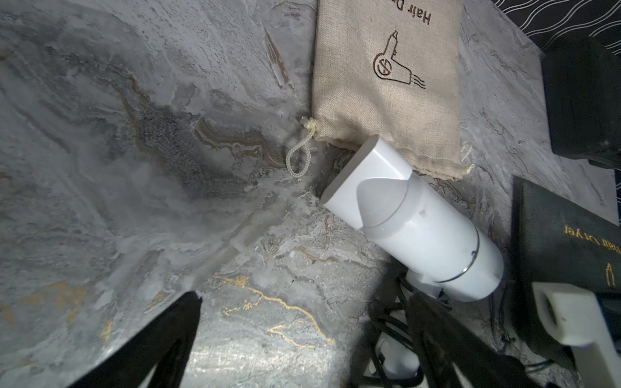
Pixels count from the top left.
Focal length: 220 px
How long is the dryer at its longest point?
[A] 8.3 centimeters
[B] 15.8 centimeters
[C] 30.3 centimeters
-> B
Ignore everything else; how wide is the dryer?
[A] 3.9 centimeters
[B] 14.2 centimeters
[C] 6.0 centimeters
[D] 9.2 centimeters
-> C
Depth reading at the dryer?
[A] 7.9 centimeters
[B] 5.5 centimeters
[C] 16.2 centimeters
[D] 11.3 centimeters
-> C
